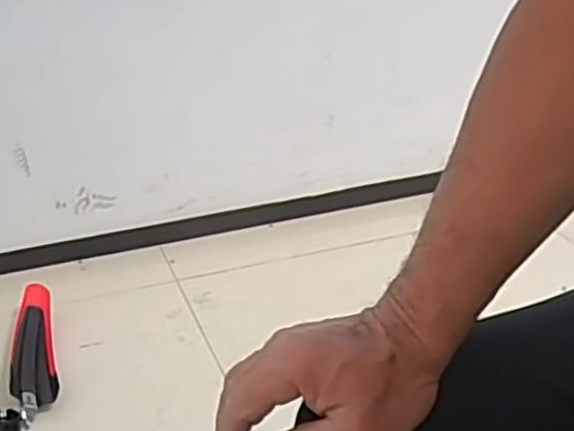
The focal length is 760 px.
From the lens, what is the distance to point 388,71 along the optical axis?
1.614m

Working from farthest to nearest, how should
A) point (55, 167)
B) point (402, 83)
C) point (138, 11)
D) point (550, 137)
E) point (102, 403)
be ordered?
point (402, 83), point (55, 167), point (138, 11), point (102, 403), point (550, 137)

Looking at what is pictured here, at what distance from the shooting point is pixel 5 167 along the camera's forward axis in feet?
4.458

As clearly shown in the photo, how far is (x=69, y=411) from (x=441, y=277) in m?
0.850

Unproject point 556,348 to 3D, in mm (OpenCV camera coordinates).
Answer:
(171, 87, 514)

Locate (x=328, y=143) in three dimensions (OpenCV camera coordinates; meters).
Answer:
(0.081, -0.149, 1.645)

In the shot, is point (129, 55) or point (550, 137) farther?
point (129, 55)

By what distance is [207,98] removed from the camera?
1466mm

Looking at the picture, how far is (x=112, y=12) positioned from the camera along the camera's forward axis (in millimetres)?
1251

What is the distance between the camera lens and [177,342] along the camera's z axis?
4.346 ft

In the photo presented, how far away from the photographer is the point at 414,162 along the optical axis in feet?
5.695

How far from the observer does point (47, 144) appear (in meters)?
1.370

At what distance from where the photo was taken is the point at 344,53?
1552mm

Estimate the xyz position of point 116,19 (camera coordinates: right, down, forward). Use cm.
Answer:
(-28.5, -32.5, 126.2)

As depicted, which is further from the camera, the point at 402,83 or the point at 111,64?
the point at 402,83

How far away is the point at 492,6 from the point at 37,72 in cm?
91.5

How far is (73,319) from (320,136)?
64.6cm

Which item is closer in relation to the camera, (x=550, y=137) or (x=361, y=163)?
(x=550, y=137)

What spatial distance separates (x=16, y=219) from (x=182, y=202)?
1.129 feet

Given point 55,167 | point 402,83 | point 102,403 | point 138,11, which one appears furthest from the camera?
point 402,83

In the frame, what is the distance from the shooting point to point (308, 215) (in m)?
1.701

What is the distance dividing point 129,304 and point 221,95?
17.22 inches

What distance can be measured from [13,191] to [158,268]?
320 millimetres
